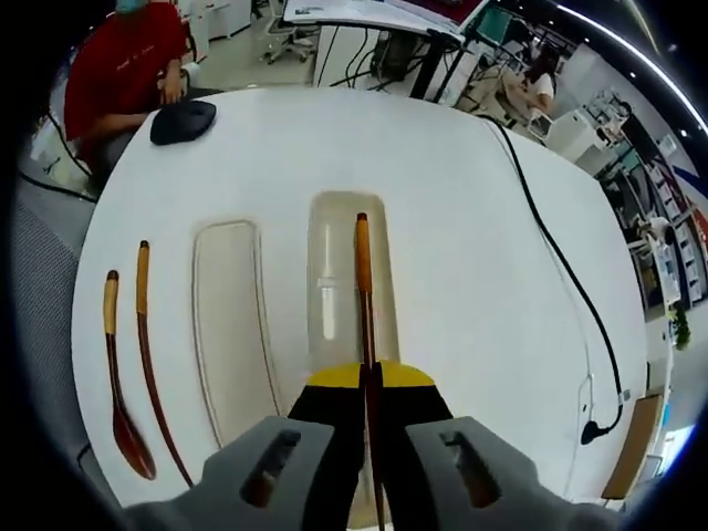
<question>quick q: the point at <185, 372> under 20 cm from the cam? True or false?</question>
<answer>True.</answer>
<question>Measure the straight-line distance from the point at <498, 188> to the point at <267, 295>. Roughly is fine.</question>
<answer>The distance separating the point at <498, 188> and the point at <267, 295> is roughly 27 cm.</answer>
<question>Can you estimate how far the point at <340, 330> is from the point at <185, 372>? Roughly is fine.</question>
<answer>The point at <185, 372> and the point at <340, 330> are 12 cm apart.</answer>
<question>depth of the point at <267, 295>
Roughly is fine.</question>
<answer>The distance from the camera to the point at <267, 295> is 14 cm.</answer>
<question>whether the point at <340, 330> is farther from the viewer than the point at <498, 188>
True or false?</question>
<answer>False.</answer>
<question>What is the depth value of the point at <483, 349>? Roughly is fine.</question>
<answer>The camera depth at the point at <483, 349> is 16 cm.</answer>
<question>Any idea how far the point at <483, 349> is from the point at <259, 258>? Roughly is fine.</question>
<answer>Between the point at <483, 349> and the point at <259, 258>, the distance is 18 cm.</answer>
